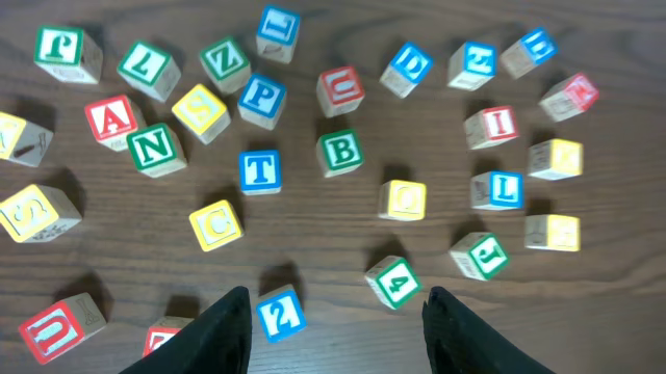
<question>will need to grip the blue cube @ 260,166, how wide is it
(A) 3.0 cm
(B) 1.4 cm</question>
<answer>A</answer>
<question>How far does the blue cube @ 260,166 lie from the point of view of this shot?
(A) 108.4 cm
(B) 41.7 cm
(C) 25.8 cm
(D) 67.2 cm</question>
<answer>C</answer>
